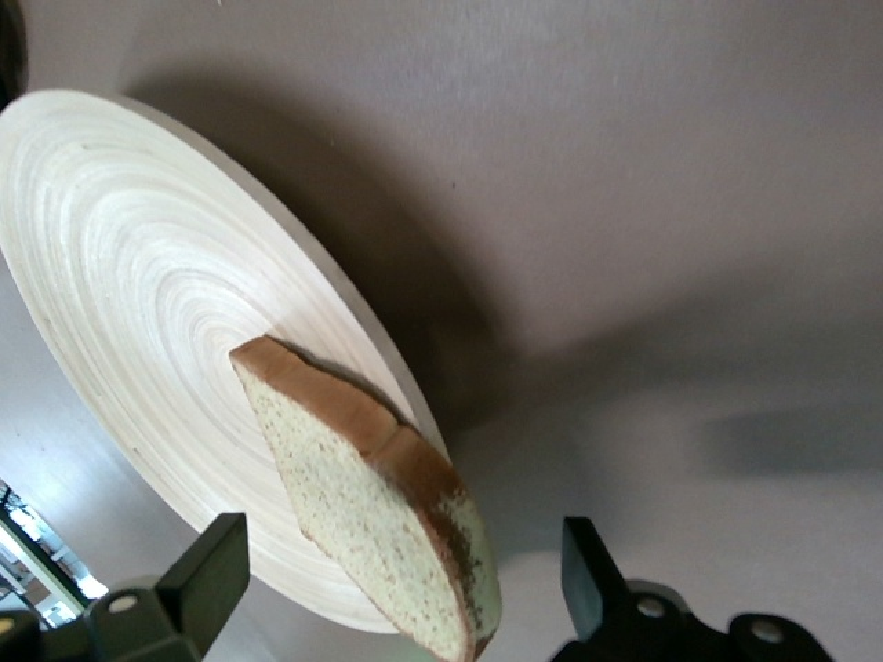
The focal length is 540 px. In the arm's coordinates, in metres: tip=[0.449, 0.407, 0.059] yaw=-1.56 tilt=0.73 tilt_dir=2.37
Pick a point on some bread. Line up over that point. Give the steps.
Bread: pixel (373, 517)
Spot straight below the gripper: (410, 527)
Gap right in the picture ≈ -0.020 m
Gap up in the picture ≈ -0.016 m
Picture right, in the arm's axes = (cos(yaw), sin(yaw)) = (cos(-1.56), sin(-1.56)) = (0.011, -1.000)
Picture up, in the arm's axes = (-sin(yaw), cos(yaw)) = (1.000, 0.011)
Move = gap right × picture right + gap up × picture up = -0.020 × (0.011, -1.000) + (-0.016) × (1.000, 0.011) = (-0.016, 0.020) m
New position = tip + move = (0.449, 0.407) + (-0.016, 0.020) = (0.433, 0.427) m
Length of the move = √((-0.016)² + 0.020²) = 0.026 m
Already lined up (within 0.02 m)? 0.026 ≥ 0.02, so no
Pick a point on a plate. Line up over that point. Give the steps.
Plate: pixel (124, 304)
Spot straight below the gripper: (410, 527)
Gap right in the picture ≈ -0.218 m
Gap up in the picture ≈ -0.008 m (as if seen from straight overhead; perspective puts the point's pixel above the landing spot)
Picture right, in the arm's axes = (cos(yaw), sin(yaw)) = (cos(-1.56), sin(-1.56)) = (0.011, -1.000)
Picture up, in the arm's axes = (-sin(yaw), cos(yaw)) = (1.000, 0.011)
Move = gap right × picture right + gap up × picture up = -0.218 × (0.011, -1.000) + (-0.008) × (1.000, 0.011) = (-0.010, 0.218) m
New position = tip + move = (0.449, 0.407) + (-0.010, 0.218) = (0.439, 0.625) m
Length of the move = √((-0.010)² + 0.218²) = 0.218 m
Already lined up (within 0.02 m)? 0.218 ≥ 0.02, so no
